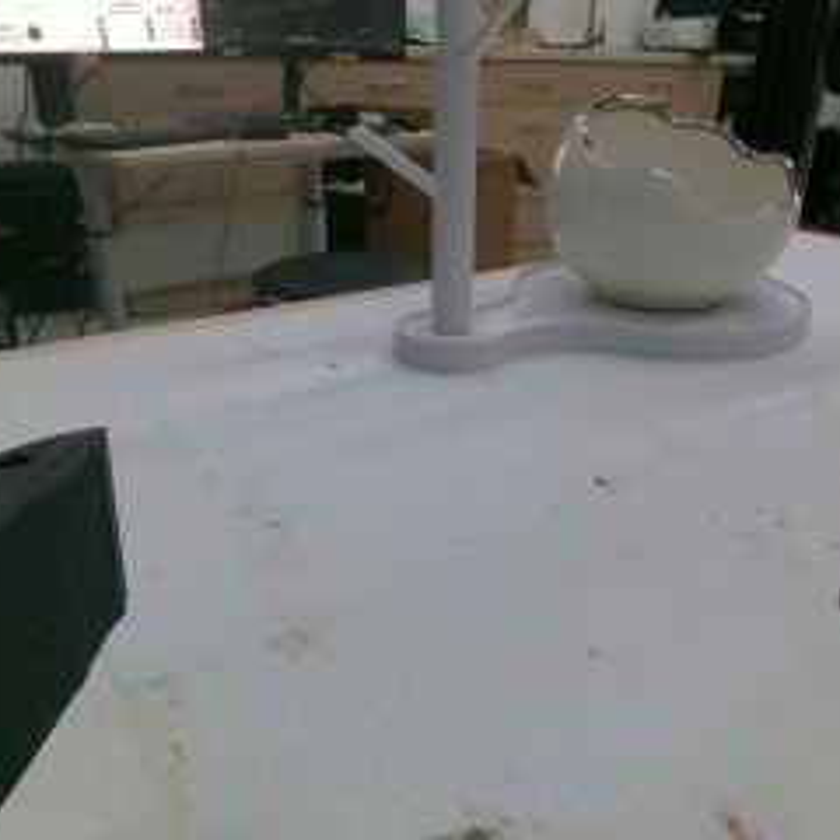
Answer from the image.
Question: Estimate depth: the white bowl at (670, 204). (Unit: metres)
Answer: Approximately 0.367 m.

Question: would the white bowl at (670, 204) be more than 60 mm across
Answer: Yes

